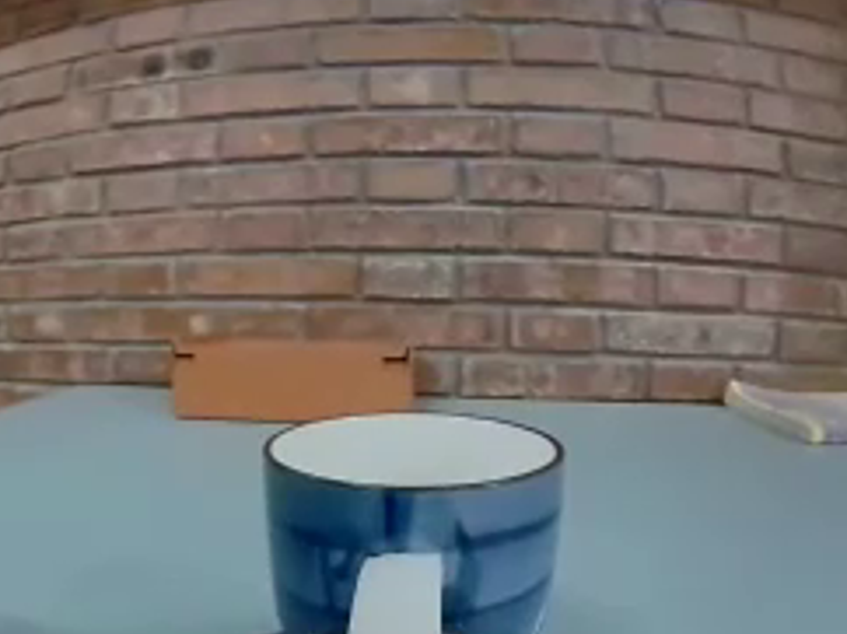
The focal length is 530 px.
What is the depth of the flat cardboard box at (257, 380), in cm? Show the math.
Real size ~ 24.5 cm
Edges: (169, 380), (414, 380)
Apparent size = 414 - 169 = 245 px
Depth = focal length * real size / apparent size = 530 * 24.5 / 245 = 53.0 cm
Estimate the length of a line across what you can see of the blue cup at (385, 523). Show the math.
Real size ~ 6.9 cm
Edges: (266, 521), (556, 527)
Apparent size = sqrt((556 - 266)**2 + (527 - 521)**2) = 290 px
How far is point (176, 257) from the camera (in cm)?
65.3
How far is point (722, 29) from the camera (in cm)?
53.2
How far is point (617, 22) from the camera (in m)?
0.549
